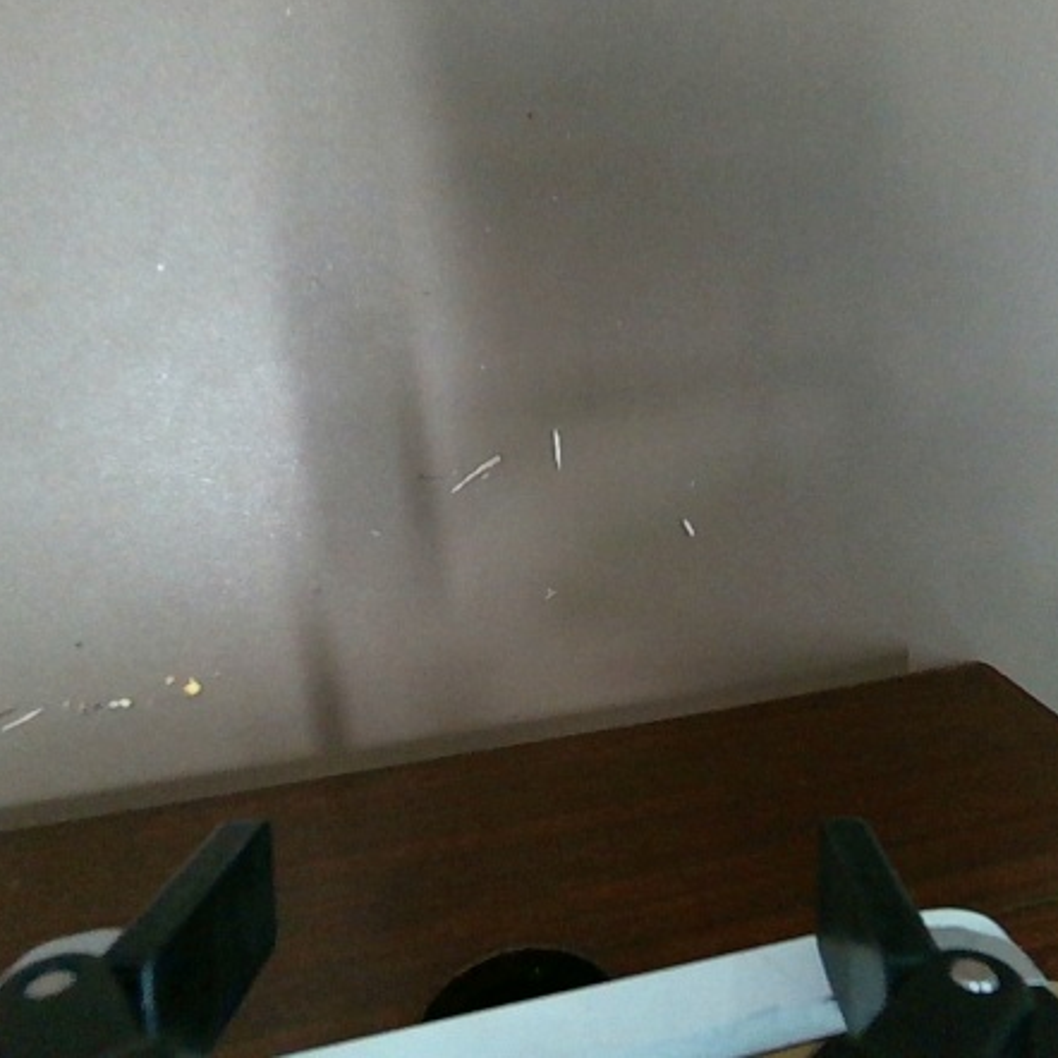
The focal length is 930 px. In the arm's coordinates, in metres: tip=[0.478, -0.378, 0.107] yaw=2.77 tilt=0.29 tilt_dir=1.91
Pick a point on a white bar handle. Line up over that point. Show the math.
White bar handle: pixel (621, 1016)
Going straight down, the gripper lands at: (492, 592)
Offset right in the image ≈ 0.010 m
Offset up in the image ≈ -0.023 m
Image right, in the arm's axes = (cos(yaw), sin(yaw)) = (cos(2.77), sin(2.77)) = (-0.932, 0.363)
Image up, in the arm's axes = (-sin(yaw), cos(yaw)) = (-0.363, -0.932)
Move = offset right × image right + offset up × image up = 0.010 × (-0.932, 0.363) + (-0.023) × (-0.363, -0.932) = (-0.001, 0.025) m
Goal = tip + move = (0.478, -0.378) + (-0.001, 0.025) = (0.477, -0.353) m
Length of the move = √((-0.001)² + 0.025²) = 0.025 m
Lined up to begin with (within 0.02 m)? 0.025 ≥ 0.02, so no
